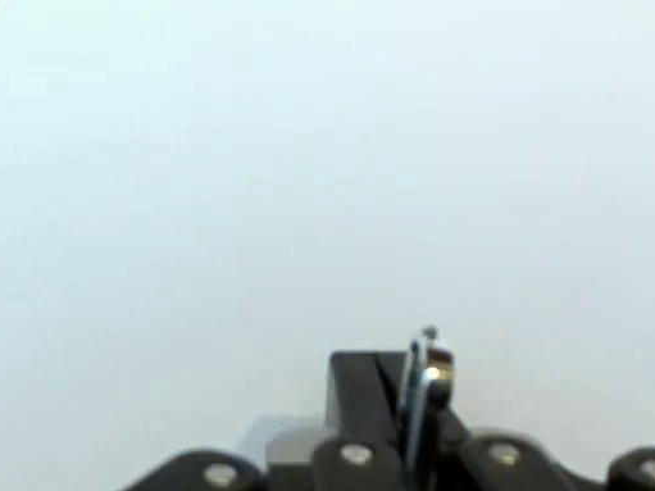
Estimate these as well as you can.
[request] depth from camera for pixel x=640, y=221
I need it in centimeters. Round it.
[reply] Around 20 centimeters.
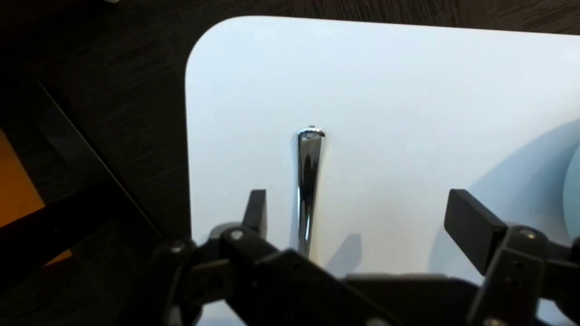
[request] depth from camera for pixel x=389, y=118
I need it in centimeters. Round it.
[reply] Around 21 centimeters.
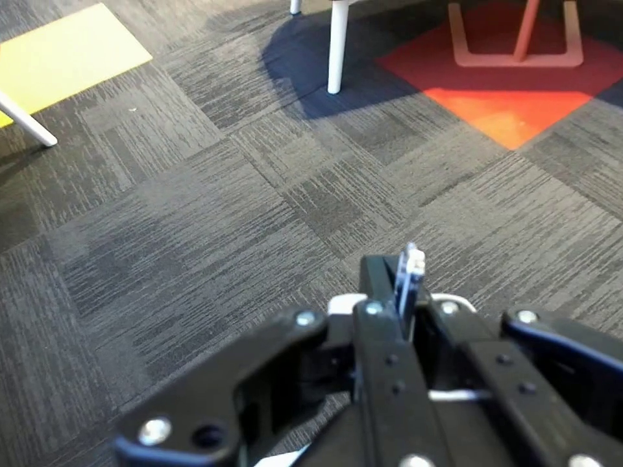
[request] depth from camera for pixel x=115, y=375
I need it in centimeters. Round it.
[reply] Around 110 centimeters.
